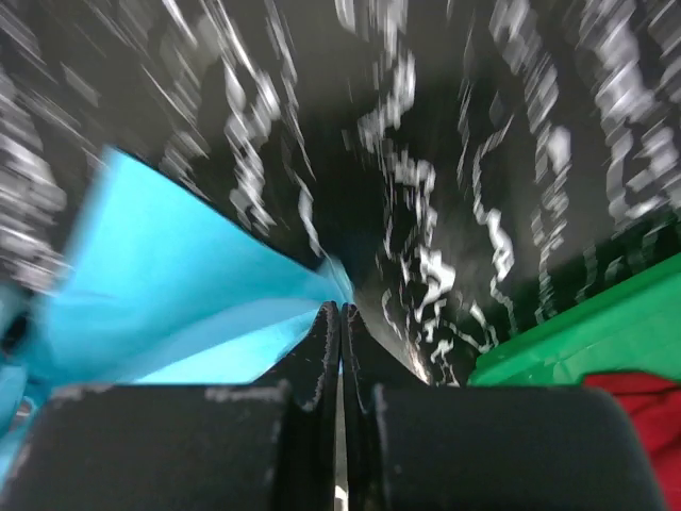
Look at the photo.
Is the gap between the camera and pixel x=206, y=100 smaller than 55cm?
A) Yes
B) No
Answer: A
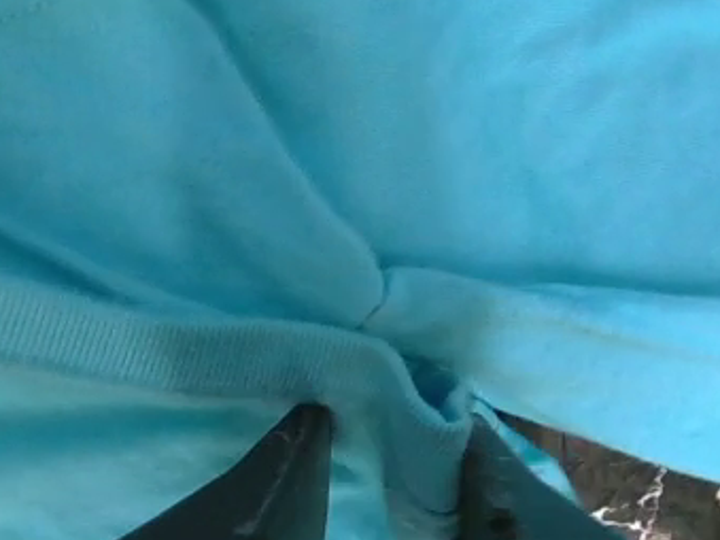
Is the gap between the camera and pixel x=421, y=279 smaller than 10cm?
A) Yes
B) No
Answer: B
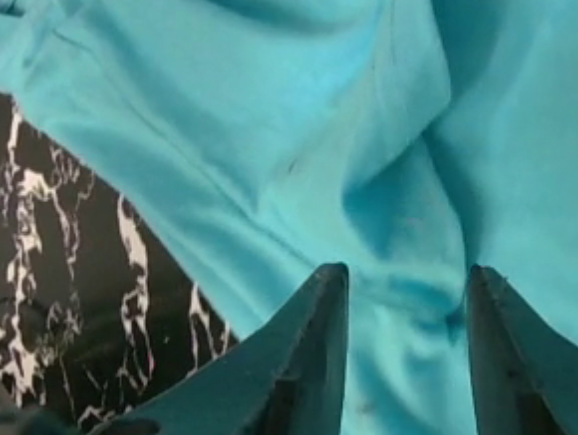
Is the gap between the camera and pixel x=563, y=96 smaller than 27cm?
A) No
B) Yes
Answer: B
